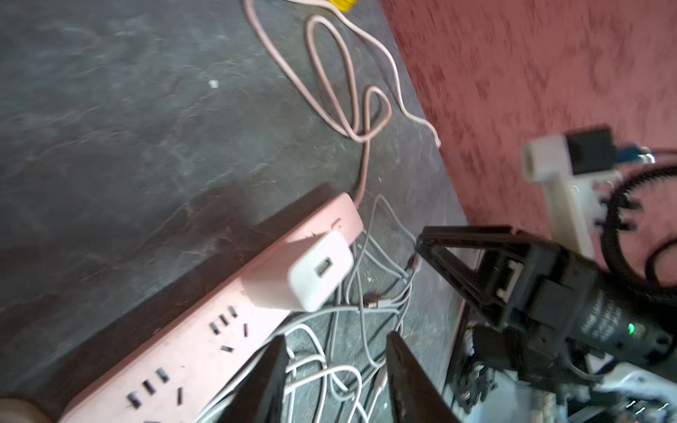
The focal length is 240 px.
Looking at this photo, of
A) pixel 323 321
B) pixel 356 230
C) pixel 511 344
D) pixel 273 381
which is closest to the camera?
pixel 273 381

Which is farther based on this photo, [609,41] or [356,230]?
[609,41]

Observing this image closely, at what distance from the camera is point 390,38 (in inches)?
19.45

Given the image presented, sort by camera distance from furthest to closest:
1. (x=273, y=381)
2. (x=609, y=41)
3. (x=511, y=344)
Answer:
(x=609, y=41) > (x=511, y=344) > (x=273, y=381)

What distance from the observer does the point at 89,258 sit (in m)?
0.13

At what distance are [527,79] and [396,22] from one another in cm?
30.9

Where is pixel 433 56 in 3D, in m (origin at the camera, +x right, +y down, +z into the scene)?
(0.228, -0.335, 0.553)

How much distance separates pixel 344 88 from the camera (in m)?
0.34

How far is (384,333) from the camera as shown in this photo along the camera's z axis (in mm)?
287

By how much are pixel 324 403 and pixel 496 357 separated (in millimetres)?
301

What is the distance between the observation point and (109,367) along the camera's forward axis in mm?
129

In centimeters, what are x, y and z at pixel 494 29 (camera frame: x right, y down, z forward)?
(31.8, -33.9, 47.6)

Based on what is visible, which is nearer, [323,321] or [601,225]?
[601,225]

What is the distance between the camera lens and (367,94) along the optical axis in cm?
36.9

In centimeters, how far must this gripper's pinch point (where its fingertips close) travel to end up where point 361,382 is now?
16.9

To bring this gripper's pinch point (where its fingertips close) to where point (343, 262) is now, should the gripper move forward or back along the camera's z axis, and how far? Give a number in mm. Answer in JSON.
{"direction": "forward", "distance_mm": 51}

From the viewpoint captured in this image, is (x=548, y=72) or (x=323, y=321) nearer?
(x=323, y=321)

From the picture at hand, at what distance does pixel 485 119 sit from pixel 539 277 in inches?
19.66

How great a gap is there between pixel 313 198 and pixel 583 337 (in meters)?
0.23

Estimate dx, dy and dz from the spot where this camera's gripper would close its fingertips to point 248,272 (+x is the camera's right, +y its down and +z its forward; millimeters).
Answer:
(-59, -11, 66)

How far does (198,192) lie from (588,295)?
11.05 inches

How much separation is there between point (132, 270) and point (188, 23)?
193mm

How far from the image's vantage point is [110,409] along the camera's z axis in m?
0.11

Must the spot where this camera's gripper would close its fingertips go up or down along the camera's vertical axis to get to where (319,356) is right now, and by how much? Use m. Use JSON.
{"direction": "down", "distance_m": 0.070}

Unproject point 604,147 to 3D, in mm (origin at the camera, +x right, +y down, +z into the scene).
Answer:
(181, -40, 159)

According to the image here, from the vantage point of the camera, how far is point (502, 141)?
1.773 feet

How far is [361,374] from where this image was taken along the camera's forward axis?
0.25 metres
